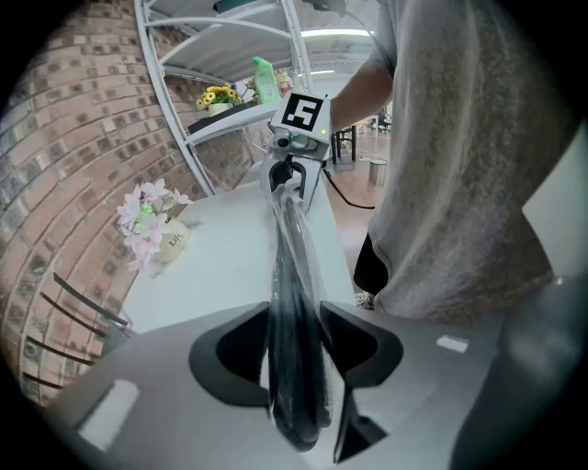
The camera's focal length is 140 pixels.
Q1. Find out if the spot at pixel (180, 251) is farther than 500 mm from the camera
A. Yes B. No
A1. B

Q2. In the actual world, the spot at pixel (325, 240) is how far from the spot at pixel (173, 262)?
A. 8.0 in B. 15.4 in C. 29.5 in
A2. B

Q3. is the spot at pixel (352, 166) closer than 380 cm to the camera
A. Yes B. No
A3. A

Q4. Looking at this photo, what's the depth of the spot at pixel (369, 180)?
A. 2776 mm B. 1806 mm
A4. B

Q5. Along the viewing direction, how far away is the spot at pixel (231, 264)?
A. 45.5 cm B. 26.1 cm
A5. B

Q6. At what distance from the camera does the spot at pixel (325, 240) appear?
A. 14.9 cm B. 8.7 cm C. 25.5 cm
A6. C

